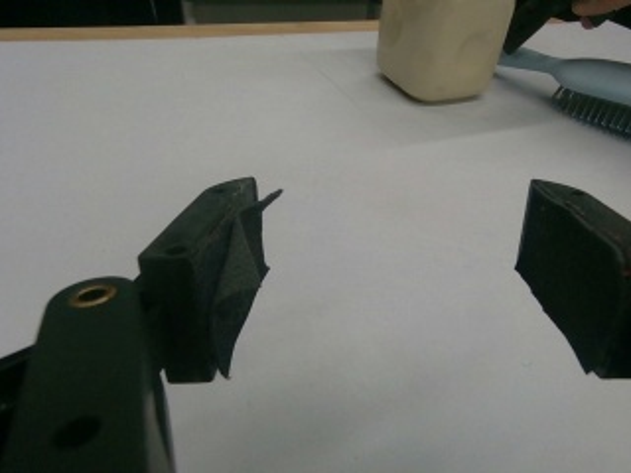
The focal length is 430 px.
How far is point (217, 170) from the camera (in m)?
0.243
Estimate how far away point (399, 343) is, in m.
0.171
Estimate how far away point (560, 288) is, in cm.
9.6
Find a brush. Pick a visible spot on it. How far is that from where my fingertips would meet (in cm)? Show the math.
Where the fingertips would meet: pixel (389, 218), depth ≈ 10.8 cm
Brush: pixel (630, 99), depth ≈ 32.6 cm
Forward = object depth − fingertip depth = 32.6 − 10.8 = 21.8 cm
Right of the fingertips ≈ 19.4 cm
Down from the fingertips ≈ -10.1 cm
Distance = √(forward² + right² + down²) = √(21.8² + 19.4² + (-10.1)²) = 30.9 cm
